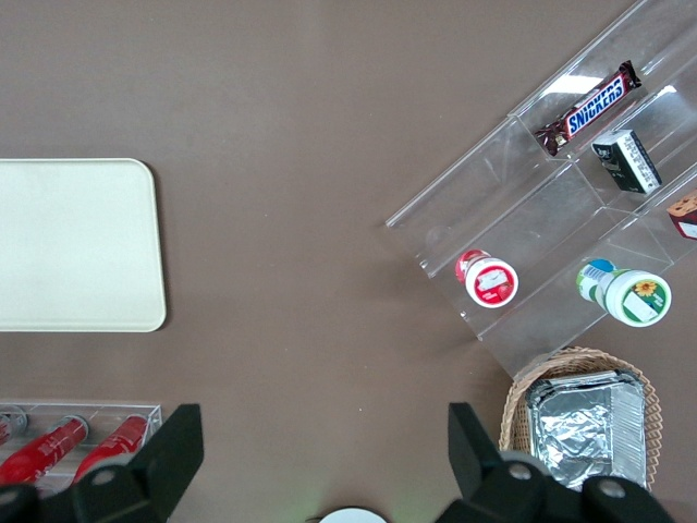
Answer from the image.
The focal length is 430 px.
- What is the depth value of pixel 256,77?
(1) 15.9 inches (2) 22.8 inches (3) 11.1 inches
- (2)
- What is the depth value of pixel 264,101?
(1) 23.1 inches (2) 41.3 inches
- (1)
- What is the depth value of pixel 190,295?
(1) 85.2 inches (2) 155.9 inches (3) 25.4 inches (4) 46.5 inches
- (3)
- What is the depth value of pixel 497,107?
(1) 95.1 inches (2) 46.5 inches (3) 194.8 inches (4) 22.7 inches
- (4)
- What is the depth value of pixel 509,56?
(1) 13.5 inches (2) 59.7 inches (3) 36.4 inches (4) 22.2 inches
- (4)
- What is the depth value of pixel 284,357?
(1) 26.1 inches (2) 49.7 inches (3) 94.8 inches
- (1)
